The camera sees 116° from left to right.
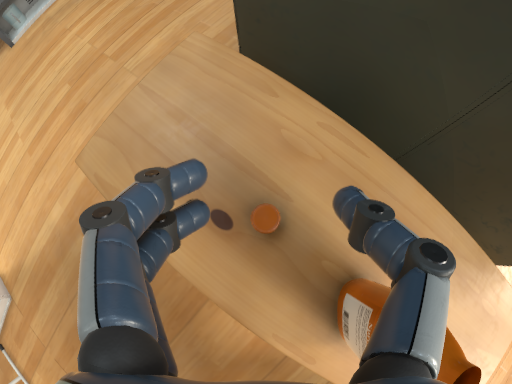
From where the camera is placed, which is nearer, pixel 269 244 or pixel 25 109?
pixel 269 244

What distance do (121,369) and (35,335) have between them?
137.7cm

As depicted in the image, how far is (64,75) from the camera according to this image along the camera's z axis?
37.18 inches

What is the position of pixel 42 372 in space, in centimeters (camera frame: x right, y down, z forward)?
(-104.1, 88.0, 68.1)

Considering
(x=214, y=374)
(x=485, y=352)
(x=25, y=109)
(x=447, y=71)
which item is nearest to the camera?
(x=447, y=71)

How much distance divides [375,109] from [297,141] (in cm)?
20.3

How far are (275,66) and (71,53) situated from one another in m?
1.228

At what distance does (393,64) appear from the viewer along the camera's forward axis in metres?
0.314

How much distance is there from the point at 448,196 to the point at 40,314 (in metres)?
1.524

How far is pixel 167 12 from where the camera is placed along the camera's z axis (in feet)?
3.221

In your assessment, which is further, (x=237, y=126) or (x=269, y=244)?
(x=237, y=126)

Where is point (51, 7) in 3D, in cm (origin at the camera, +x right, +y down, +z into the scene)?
(-157.6, -142.2, 110.6)

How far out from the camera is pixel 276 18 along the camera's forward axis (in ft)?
1.291

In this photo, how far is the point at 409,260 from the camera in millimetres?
73

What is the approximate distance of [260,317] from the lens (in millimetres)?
323

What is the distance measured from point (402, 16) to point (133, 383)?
1.272 ft

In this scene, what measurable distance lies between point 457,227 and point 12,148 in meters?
1.760

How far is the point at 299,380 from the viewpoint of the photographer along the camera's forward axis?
0.692 metres

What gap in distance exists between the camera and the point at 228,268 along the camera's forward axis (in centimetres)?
33.6

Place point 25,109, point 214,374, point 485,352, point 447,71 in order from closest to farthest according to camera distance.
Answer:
point 447,71, point 485,352, point 214,374, point 25,109

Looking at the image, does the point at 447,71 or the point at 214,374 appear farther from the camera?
the point at 214,374

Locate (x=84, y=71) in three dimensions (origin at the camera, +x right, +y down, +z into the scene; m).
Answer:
(-0.839, -0.590, 0.938)

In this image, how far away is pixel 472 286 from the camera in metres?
0.313
